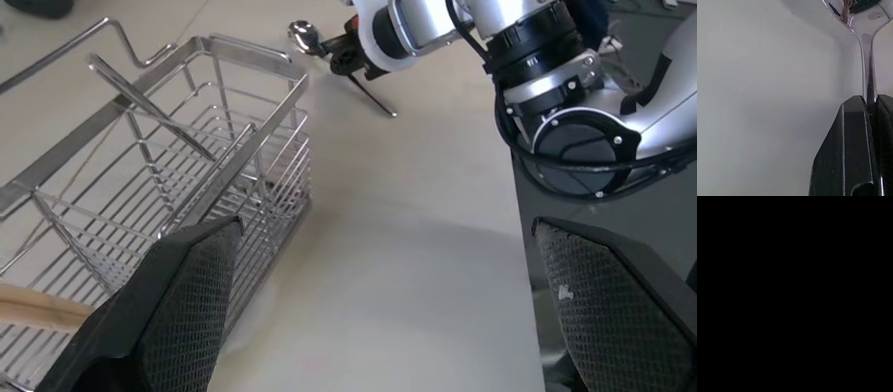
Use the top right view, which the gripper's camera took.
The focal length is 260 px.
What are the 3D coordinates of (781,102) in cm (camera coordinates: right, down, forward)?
(-0.5, 0.2, 10.8)

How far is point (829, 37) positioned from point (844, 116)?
48 mm

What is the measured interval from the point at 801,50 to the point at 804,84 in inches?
0.61

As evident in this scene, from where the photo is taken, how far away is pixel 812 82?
0.108 m

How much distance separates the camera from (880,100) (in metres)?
0.081

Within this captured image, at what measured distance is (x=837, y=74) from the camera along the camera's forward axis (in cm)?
10.7

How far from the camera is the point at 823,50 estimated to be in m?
0.111

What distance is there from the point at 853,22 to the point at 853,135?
0.167 feet

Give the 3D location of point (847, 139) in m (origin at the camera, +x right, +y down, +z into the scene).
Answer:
(0.014, 0.011, 0.067)

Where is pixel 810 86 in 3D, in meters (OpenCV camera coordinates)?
(0.007, -0.005, 0.108)

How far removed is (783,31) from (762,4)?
1.7 centimetres

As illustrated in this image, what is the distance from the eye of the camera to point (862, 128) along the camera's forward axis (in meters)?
0.070

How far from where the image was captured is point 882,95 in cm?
8.2

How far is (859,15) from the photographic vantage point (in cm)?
9.8

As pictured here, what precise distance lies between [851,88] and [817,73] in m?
0.016

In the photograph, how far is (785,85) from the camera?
11.0cm

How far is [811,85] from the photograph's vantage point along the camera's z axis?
10.8 centimetres
